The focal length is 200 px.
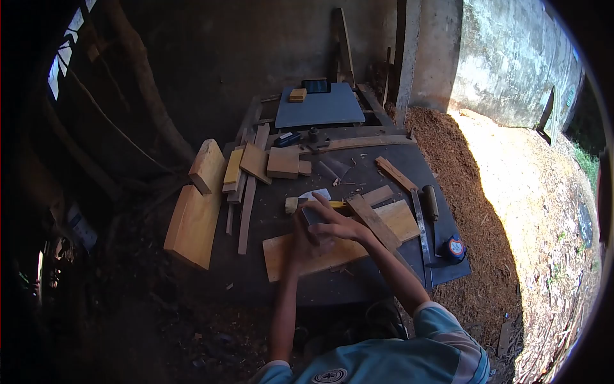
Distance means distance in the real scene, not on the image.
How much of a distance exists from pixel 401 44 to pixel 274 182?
3.914 ft

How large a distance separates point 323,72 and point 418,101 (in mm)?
945

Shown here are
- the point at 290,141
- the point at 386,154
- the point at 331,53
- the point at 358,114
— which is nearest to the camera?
the point at 386,154

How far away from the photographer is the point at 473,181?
1260 mm

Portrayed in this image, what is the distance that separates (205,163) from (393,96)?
1291mm

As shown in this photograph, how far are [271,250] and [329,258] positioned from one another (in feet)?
0.47

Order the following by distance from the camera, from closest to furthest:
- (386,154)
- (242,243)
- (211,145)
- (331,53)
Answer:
(242,243) < (211,145) < (386,154) < (331,53)

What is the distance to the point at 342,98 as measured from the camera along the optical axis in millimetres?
914

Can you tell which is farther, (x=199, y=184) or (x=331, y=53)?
(x=331, y=53)

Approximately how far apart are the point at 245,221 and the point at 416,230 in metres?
0.46

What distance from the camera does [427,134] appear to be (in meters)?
1.46

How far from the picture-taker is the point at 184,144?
1192 mm

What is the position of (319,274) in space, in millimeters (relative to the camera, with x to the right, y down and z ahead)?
(22, 181, 444)

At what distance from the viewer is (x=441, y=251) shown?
1.407 feet

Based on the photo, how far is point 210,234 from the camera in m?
0.52

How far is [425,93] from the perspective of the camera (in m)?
1.36

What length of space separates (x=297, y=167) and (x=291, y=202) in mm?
127

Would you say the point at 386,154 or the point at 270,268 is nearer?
the point at 270,268

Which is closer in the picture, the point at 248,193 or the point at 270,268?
the point at 270,268

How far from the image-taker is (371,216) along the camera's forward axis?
0.48 metres

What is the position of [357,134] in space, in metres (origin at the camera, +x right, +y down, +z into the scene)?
(0.184, -0.252, 0.736)

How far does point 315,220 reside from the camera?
400 mm

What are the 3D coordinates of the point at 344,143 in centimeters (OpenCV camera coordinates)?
(12.2, -20.1, 69.3)
